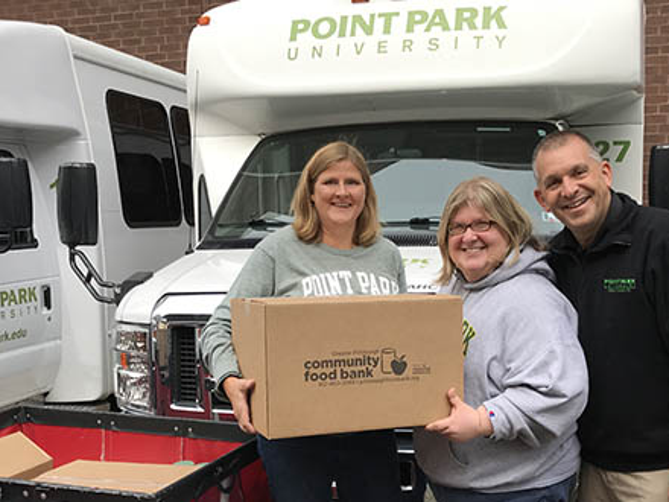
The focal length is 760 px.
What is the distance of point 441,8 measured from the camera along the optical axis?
12.2ft

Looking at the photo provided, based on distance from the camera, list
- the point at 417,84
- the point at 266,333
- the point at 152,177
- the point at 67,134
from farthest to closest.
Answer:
1. the point at 152,177
2. the point at 67,134
3. the point at 417,84
4. the point at 266,333

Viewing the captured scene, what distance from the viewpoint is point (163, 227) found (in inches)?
256

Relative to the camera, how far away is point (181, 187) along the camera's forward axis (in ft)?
22.2

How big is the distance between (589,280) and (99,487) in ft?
4.88

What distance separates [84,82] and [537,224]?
350cm

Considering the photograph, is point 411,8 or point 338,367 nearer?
point 338,367

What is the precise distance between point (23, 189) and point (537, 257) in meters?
3.26

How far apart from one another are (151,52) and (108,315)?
5.29 m

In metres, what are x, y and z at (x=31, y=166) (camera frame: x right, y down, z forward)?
(-2.11, -0.59, 5.41)

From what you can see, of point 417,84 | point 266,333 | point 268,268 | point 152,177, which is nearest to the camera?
point 266,333

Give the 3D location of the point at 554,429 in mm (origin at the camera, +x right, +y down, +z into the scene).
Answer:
(544, 443, 1854)

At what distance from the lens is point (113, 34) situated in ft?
32.8

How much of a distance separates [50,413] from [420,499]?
1.45 meters

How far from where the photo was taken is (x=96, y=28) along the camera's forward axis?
10.1 m

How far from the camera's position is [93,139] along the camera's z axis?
5.54m

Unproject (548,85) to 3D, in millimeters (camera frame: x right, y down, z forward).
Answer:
(1025, -792, 3593)

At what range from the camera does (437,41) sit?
12.1ft

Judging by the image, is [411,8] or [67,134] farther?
[67,134]

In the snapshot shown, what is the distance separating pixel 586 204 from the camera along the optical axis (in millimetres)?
2067

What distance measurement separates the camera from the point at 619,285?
2.01m

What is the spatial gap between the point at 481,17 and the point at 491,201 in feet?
6.36
